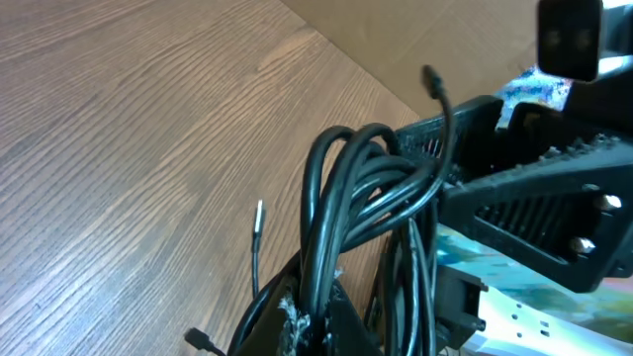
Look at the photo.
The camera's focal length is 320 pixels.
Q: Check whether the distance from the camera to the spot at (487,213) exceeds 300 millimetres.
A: No
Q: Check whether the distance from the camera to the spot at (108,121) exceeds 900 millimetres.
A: No
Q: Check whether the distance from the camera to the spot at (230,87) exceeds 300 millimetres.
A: Yes
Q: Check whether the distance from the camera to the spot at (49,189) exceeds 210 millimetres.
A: Yes
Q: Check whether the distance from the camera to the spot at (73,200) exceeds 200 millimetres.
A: Yes
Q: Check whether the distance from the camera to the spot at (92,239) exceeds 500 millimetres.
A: No
